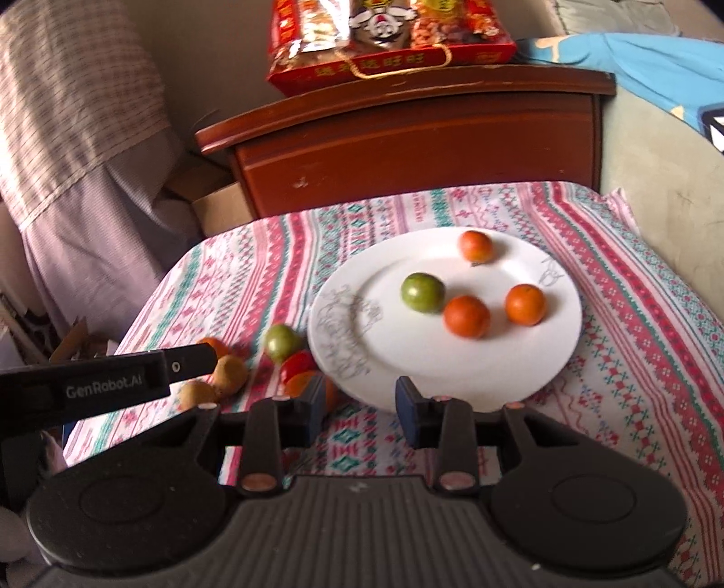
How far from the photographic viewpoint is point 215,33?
0.523 meters

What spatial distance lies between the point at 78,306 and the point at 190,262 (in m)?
0.284

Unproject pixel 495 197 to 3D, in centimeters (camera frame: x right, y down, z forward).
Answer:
(15.9, -12.5, 35.3)

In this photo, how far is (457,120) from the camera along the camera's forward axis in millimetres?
310

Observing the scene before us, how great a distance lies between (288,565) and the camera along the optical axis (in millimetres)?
37

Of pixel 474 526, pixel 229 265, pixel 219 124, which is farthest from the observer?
pixel 229 265

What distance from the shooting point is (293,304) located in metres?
0.303

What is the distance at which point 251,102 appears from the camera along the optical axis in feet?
2.109

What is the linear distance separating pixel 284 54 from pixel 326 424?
53.7cm

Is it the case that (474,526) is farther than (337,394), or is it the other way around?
(337,394)

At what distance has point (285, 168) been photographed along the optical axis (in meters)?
0.350

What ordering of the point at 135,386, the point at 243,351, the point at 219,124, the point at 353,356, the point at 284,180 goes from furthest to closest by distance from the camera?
the point at 284,180, the point at 219,124, the point at 243,351, the point at 353,356, the point at 135,386

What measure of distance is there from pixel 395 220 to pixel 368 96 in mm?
142

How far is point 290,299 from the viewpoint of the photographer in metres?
0.310

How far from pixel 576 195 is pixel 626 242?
0.377 feet

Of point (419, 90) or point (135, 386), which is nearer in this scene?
point (135, 386)

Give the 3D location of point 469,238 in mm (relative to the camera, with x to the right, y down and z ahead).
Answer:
(97, -58, 278)

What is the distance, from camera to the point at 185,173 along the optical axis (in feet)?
1.883

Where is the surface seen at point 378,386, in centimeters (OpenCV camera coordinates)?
(1.3, 4.9, 20.0)

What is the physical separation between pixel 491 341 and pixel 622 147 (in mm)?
324

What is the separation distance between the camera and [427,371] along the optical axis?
0.210m

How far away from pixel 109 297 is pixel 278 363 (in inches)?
16.99

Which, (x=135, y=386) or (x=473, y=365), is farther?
(x=473, y=365)
